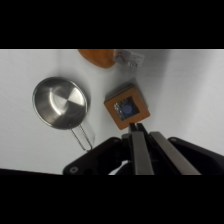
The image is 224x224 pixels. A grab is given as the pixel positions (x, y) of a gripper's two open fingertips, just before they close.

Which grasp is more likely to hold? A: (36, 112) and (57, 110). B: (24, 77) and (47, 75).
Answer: A

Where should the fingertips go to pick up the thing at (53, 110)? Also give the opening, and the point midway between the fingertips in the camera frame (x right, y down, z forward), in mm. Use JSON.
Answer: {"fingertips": [[65, 87], [70, 72]], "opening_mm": 43, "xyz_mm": [-113, -85, 308]}

